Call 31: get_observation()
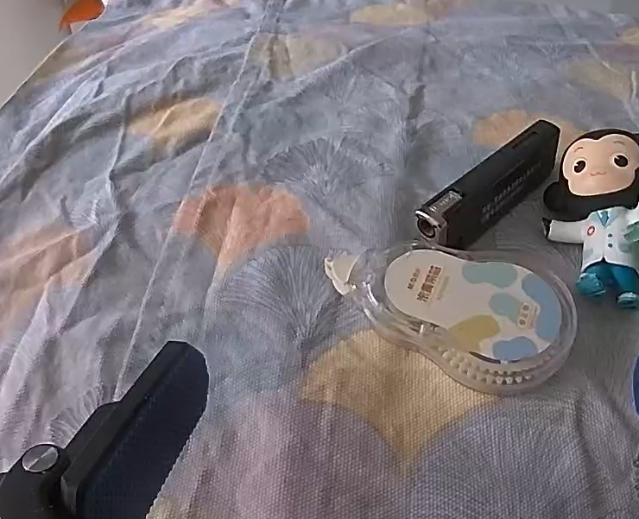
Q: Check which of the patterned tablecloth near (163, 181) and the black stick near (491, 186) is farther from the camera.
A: The patterned tablecloth, by depth.
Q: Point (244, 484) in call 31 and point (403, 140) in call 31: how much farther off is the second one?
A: 9.5 cm, approximately.
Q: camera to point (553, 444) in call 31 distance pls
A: Roughly 13.6 cm from the viewpoint.
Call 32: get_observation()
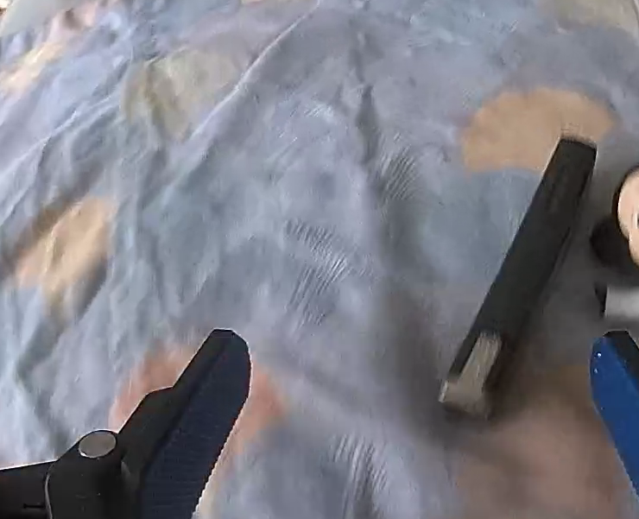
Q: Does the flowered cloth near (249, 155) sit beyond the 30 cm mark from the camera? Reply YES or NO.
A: NO.
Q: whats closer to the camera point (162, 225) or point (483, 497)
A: It looks like point (483, 497) is nearer.
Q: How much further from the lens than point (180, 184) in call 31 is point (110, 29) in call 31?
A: My estimate is 11.5 cm.
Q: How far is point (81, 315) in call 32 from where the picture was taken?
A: 16.5 cm from the camera.
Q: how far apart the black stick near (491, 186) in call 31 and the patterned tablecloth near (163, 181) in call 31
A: Around 13.6 cm, point to point.
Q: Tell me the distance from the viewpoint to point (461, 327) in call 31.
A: It's roughly 14.9 cm from the lens.
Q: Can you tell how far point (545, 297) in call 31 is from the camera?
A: Around 15.3 cm.
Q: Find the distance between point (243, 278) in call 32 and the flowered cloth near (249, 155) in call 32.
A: The distance is about 4.7 cm.
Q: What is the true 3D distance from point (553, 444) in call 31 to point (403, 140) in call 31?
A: My estimate is 14.6 cm.
